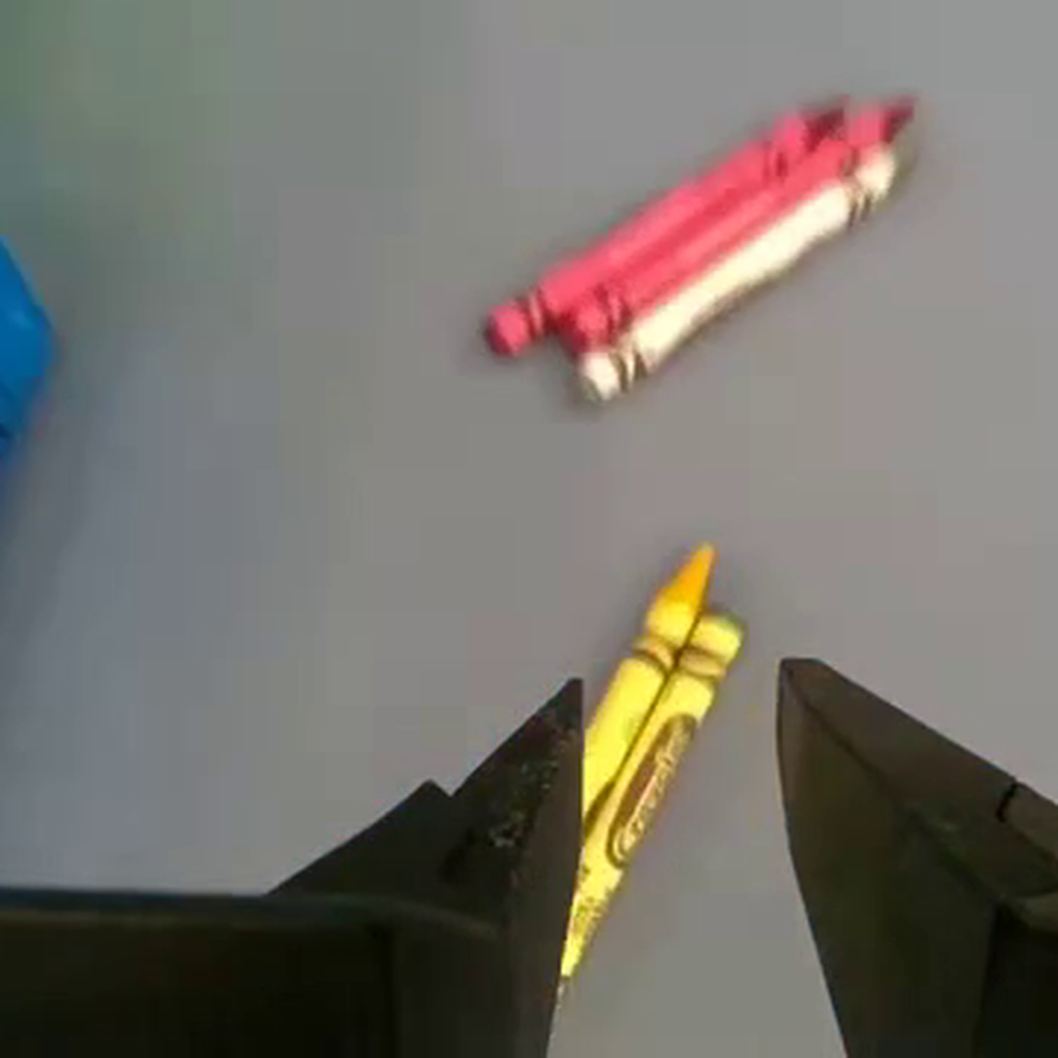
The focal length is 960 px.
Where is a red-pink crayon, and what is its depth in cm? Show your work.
Pixel: (524, 318)
Edges: (491, 342), (833, 107)
Span in the image = sqrt((833 - 491)^2 + (342 - 107)^2) = 415 px
Physical span ≈ 8.9 cm
Distance from the camera = focal length * physical span / span in the image = 960 * 8.9 / 415 = 20.6 cm
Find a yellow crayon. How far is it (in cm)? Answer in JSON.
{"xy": [609, 839], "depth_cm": 16.4}
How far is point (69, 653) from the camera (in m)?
0.181
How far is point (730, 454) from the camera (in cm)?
18.8
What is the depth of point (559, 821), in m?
0.076
